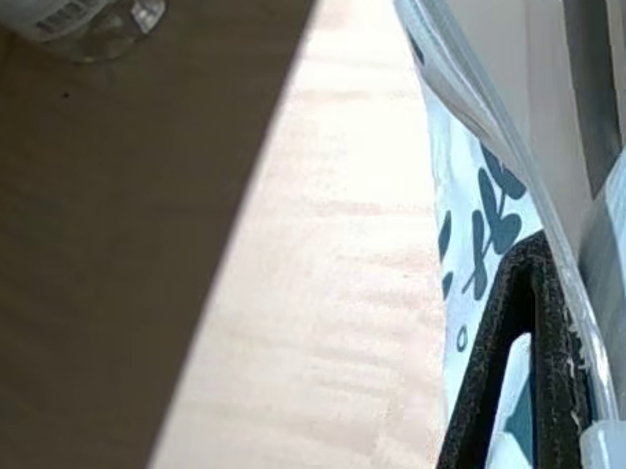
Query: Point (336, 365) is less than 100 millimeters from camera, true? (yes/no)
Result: no
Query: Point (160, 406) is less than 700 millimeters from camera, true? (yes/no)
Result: yes
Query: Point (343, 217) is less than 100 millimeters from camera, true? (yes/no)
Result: no
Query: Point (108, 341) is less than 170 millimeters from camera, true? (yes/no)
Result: no
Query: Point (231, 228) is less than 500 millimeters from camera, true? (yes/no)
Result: yes
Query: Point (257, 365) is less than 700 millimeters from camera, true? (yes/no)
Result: yes
